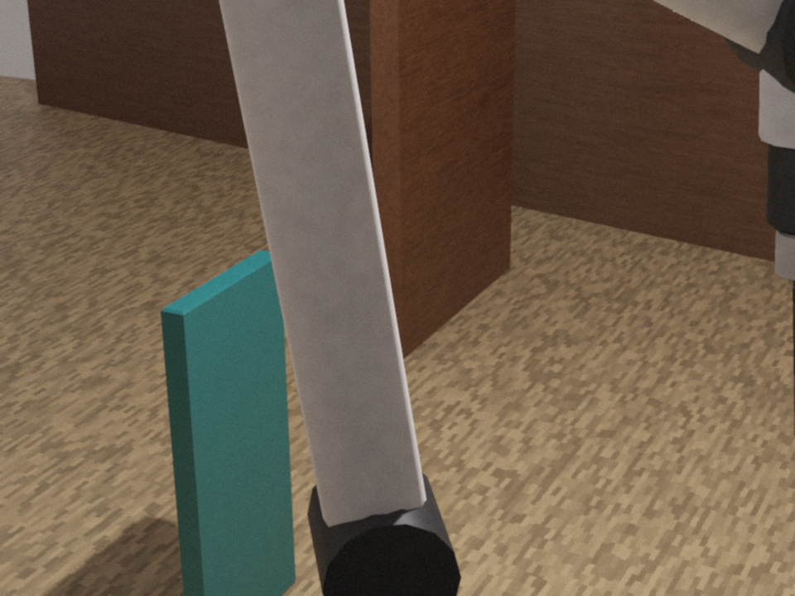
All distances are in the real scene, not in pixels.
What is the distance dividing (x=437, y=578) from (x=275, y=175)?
27.5cm

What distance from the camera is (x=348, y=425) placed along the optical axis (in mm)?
849

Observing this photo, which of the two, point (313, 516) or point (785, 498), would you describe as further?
point (785, 498)

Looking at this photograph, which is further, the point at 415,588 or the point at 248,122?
the point at 415,588

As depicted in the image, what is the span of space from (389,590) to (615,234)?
148.39 inches

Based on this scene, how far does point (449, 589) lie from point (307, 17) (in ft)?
1.20

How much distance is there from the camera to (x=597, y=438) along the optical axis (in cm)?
328.6

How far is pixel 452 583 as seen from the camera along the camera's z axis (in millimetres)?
885

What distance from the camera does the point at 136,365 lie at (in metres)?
3.68

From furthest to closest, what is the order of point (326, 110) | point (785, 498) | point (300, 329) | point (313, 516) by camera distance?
1. point (785, 498)
2. point (313, 516)
3. point (300, 329)
4. point (326, 110)

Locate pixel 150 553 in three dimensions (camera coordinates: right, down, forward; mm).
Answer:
(-497, 513, 2856)

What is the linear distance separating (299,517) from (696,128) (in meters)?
2.02

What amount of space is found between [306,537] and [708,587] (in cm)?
80.4

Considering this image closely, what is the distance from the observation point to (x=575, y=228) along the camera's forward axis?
4.62m

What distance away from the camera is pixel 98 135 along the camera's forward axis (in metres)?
5.72

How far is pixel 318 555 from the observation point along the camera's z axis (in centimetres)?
89.9

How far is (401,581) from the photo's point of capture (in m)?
0.88

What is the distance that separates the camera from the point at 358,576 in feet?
2.86

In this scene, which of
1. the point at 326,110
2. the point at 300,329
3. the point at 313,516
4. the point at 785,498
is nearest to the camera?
the point at 326,110

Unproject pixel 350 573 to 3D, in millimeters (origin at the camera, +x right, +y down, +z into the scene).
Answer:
(-29, 169, 871)

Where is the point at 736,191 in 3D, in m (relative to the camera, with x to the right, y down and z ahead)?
(1.031, -0.324, 4.323)

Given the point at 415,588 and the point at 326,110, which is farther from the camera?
the point at 415,588

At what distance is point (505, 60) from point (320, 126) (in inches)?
129.29
